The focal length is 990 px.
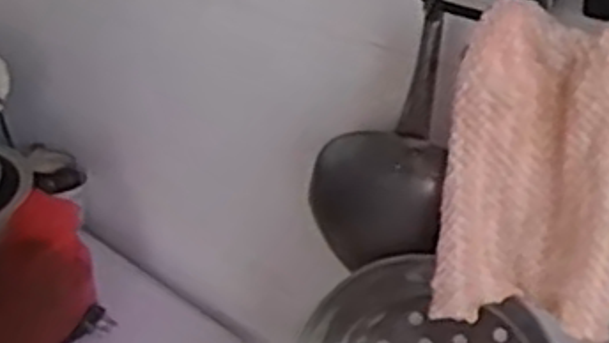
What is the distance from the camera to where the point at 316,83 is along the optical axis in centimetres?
128.5

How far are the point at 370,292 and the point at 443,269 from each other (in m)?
0.100

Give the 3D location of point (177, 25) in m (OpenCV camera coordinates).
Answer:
(-0.164, -0.189, 1.288)

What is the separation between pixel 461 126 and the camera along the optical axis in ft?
2.249

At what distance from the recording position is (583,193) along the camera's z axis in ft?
2.207

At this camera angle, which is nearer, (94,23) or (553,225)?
(553,225)

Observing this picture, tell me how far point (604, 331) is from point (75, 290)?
0.616 metres

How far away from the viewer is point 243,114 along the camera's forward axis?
52.74 inches

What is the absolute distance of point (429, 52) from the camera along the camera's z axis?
0.767 metres

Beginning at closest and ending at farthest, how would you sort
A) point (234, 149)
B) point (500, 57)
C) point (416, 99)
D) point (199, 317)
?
point (500, 57) → point (416, 99) → point (199, 317) → point (234, 149)

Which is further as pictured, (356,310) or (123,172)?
(123,172)

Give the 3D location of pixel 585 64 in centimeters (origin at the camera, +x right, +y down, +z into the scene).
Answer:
(17.5, -6.7, 64.2)

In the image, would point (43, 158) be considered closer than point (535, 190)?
No

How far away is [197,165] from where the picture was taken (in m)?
1.357

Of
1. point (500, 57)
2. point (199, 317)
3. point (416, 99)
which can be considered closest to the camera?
point (500, 57)

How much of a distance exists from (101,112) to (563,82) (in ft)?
2.709

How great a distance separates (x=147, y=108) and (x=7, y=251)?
0.359 metres

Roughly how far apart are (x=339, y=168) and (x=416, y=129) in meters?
0.072

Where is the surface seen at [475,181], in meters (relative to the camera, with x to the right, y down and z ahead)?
(0.118, 0.007, 0.703)

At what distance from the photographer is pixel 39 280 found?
1076 mm

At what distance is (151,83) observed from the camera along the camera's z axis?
1333 mm

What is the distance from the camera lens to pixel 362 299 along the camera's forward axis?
0.808m

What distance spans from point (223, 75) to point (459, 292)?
0.659 m
